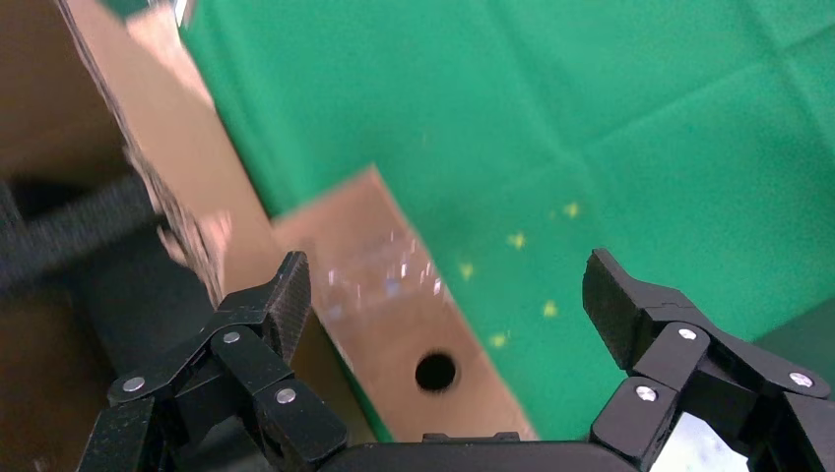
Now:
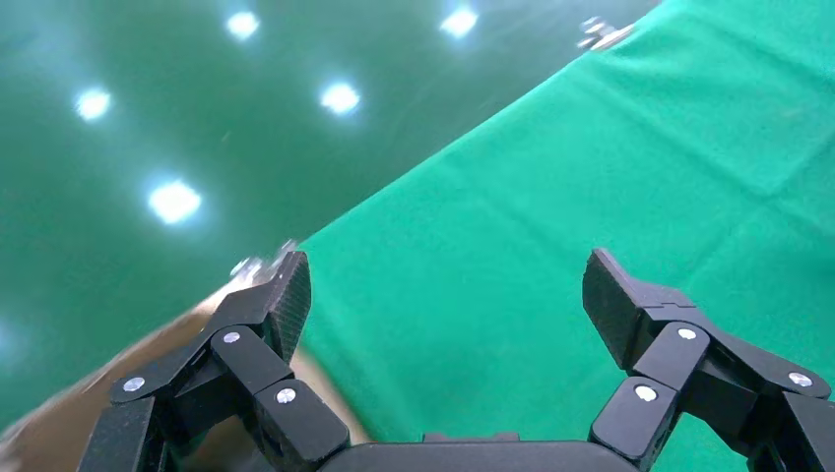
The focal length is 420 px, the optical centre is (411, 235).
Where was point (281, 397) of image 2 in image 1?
on the gripper
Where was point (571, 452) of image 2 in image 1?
on the gripper
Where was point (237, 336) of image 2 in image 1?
on the gripper
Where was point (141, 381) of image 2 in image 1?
on the gripper
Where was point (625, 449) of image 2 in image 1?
on the gripper
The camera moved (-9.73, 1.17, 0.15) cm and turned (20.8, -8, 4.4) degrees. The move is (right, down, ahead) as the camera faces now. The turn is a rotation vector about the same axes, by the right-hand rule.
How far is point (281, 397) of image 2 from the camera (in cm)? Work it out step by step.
Match in image 1: it moves with the camera, so can't triangulate
Depth ~ 8.5 cm
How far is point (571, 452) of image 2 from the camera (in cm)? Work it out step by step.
Match in image 1: it moves with the camera, so can't triangulate
Depth ~ 7.1 cm
